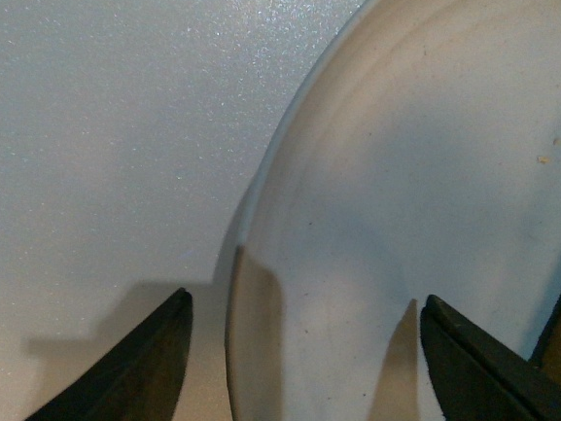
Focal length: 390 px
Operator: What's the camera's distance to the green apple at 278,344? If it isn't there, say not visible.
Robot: not visible
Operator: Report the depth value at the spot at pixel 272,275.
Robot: 9.8 centimeters
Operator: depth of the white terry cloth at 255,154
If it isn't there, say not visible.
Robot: not visible
